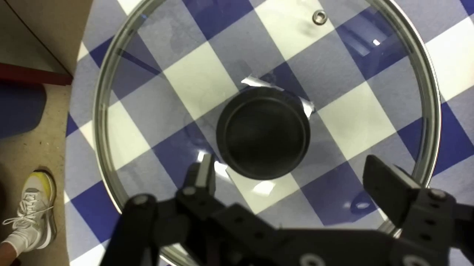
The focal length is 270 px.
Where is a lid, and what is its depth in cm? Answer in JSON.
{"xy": [339, 96], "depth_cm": 19.8}
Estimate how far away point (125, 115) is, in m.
0.210
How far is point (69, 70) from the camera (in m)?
0.949
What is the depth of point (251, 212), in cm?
9.5
